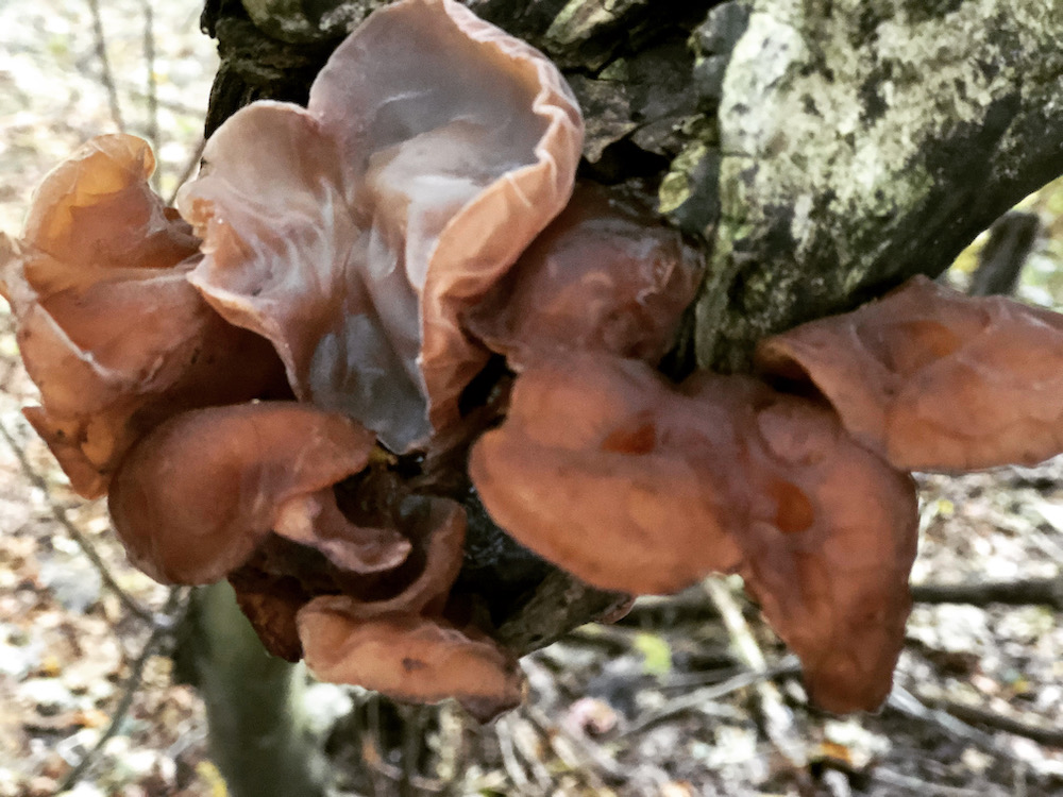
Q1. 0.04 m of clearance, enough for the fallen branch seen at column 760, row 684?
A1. Yes

